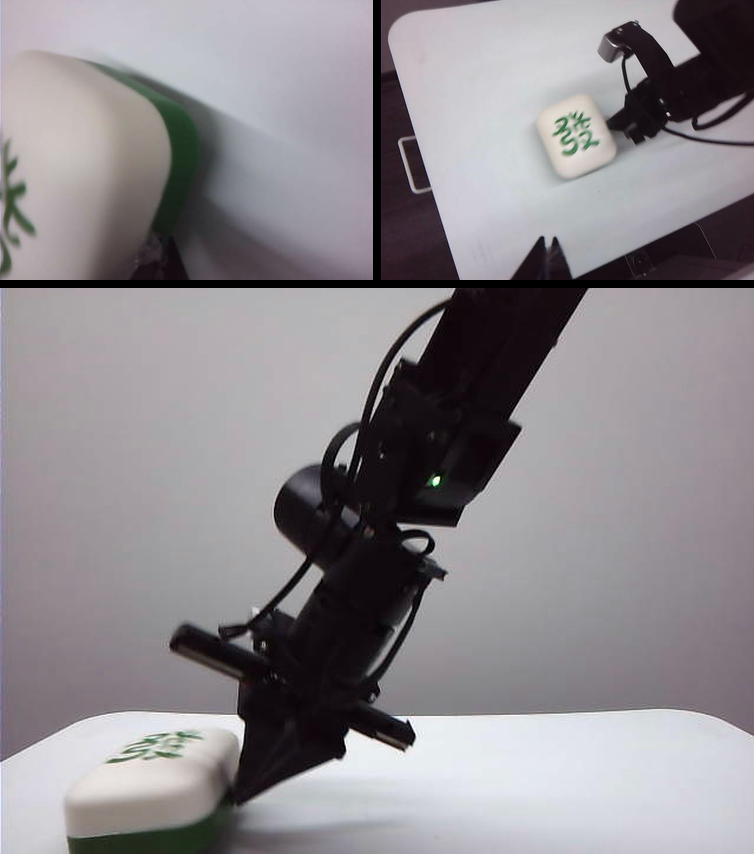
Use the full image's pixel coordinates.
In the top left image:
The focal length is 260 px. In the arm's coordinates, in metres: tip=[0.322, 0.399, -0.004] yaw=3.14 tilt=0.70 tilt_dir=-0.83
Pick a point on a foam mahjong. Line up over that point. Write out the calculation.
Foam mahjong: at (81, 163)
Spot straight below the gripper: (164, 242)
Offset right in the image ≈ -0.013 m
Offset up in the image ≈ 0.030 m
Image right, in the arm's axes = (cos(yaw), sin(yaw)) = (cos(3.14), sin(3.14)) = (-1.000, 0.002)
Image up, in the arm's axes = (-sin(yaw), cos(yaw)) = (-0.002, -1.000)
Move = offset right × image right + offset up × image up = -0.013 × (-1.000, 0.002) + 0.030 × (-0.002, -1.000) = (0.013, -0.030) m
Target = tip + move = (0.322, 0.399) + (0.013, -0.030) = (0.335, 0.369) m
Distance to move = √(0.013² + (-0.030)²) = 0.033 m
Lined up already (within 0.02 m)? 0.033 ≥ 0.02, so no
